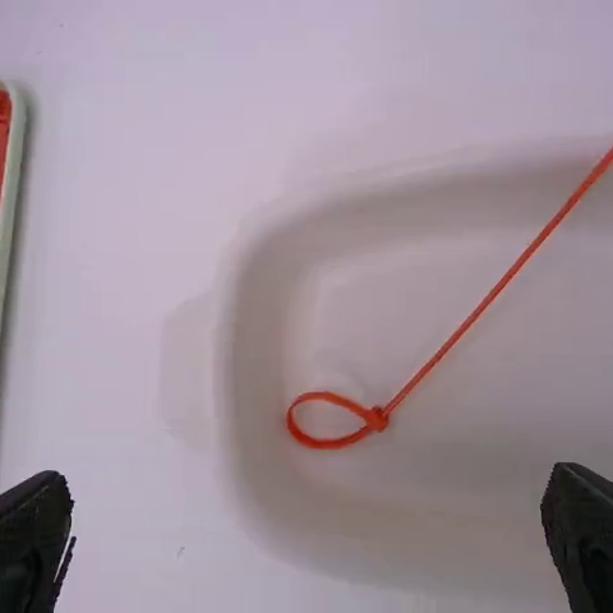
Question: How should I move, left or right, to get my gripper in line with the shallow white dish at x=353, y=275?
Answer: right

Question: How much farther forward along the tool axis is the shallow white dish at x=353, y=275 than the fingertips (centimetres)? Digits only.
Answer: 14.0

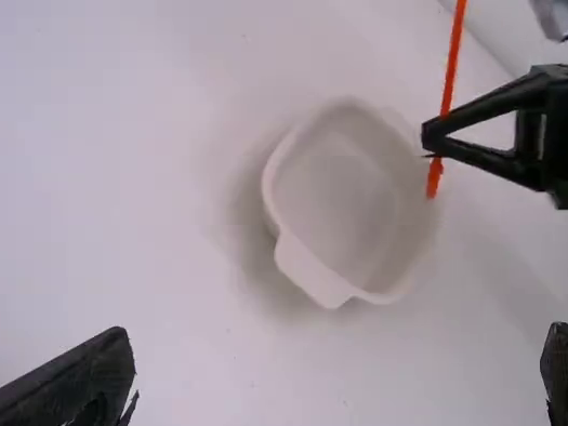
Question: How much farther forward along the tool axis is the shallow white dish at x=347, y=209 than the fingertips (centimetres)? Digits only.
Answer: 26.3

